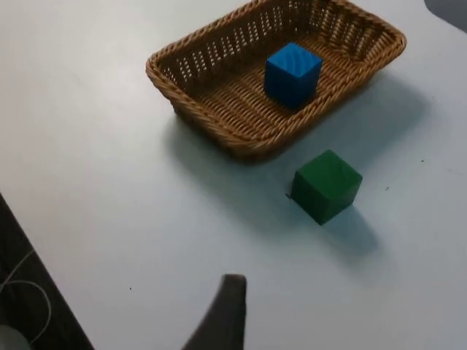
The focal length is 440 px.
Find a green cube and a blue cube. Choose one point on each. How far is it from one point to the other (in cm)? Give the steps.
Green cube: at (326, 186), depth ≈ 44.3 cm
Blue cube: at (292, 75), depth ≈ 51.8 cm
Difference across the image ≈ 13.2 cm
Depth difference = 51.8 - 44.3 = 7.5 cm
Straight-line distance = sqrt(difference across the image^2 + depth difference^2) = sqrt(13.2^2 + 7.5^2) = 15.2 cm
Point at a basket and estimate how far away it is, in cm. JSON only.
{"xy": [212, 120], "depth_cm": 46.8}
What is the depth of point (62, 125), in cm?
54.9
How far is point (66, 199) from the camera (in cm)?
48.6
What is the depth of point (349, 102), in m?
0.59
